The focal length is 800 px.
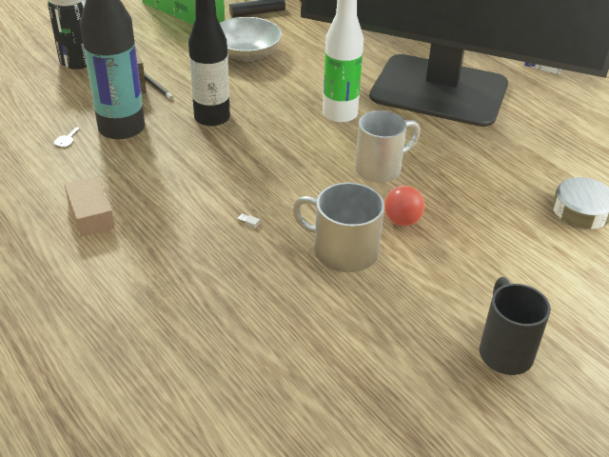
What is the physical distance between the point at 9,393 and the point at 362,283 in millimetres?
450

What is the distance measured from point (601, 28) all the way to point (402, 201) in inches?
17.57

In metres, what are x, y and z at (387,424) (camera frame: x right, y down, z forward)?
(0.092, 0.217, 0.892)

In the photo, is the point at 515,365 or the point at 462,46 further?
the point at 462,46

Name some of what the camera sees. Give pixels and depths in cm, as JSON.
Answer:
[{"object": "bowl", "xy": [250, 37], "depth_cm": 152.3}]

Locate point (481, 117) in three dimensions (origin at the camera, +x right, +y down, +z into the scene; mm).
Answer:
(296, -185, 1339)

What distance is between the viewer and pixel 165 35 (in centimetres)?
154.1

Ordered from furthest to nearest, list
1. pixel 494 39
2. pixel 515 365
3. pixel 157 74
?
pixel 157 74 → pixel 494 39 → pixel 515 365

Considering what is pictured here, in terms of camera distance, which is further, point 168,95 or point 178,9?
point 178,9

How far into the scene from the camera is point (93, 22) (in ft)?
3.79

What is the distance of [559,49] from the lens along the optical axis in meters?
1.29

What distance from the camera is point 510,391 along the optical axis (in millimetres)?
930

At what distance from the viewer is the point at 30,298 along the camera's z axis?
3.346ft

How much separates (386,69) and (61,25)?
57.3cm

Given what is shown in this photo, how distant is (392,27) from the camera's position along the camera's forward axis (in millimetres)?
1367

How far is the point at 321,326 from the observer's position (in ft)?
3.27

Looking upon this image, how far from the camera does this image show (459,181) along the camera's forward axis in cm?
122.4

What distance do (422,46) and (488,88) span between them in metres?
0.19
